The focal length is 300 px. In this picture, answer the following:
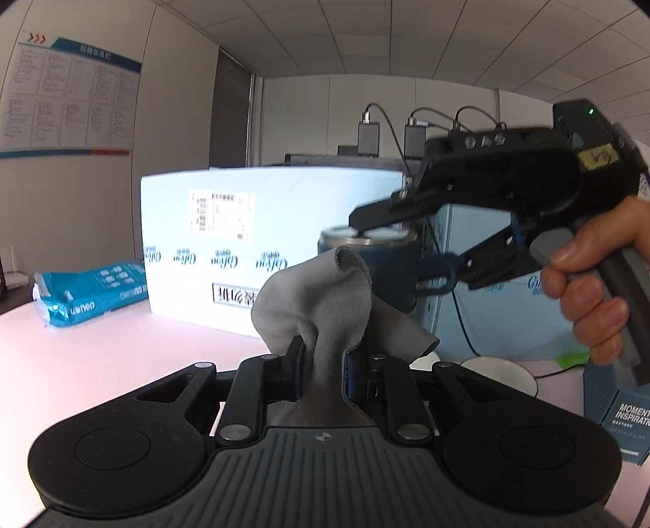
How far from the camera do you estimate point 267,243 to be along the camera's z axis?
0.455 meters

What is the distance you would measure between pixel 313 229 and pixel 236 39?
3.307m

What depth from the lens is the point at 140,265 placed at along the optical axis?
2.222 feet

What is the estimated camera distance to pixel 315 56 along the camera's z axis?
3.020 m

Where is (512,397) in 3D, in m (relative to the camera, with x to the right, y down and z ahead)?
(0.053, 0.035, 0.068)

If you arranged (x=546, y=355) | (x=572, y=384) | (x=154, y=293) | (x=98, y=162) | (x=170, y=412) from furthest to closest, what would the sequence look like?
(x=98, y=162), (x=154, y=293), (x=546, y=355), (x=572, y=384), (x=170, y=412)

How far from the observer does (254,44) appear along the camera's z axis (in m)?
2.640

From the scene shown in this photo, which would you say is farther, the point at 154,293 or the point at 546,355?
the point at 154,293

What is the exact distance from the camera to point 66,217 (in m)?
1.342

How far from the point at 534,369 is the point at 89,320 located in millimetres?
837

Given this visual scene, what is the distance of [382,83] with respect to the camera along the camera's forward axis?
11.558 ft

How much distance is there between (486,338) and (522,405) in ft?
1.356

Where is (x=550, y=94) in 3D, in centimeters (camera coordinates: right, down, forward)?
(307.9, -241.6, 270.5)

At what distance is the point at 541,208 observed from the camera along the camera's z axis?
0.443ft

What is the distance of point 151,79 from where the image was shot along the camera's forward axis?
1.790m

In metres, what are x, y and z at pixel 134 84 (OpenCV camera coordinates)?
(-1.439, -1.423, 1.635)

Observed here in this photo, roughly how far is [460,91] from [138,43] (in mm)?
3862

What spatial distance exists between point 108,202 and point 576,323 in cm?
234.6

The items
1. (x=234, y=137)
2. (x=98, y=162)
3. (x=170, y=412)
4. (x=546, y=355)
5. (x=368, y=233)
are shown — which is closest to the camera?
(x=170, y=412)

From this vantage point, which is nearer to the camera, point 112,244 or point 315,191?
point 315,191

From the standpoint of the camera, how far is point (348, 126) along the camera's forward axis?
3.743m

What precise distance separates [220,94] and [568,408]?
3.768 m

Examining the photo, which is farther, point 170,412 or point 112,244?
point 112,244
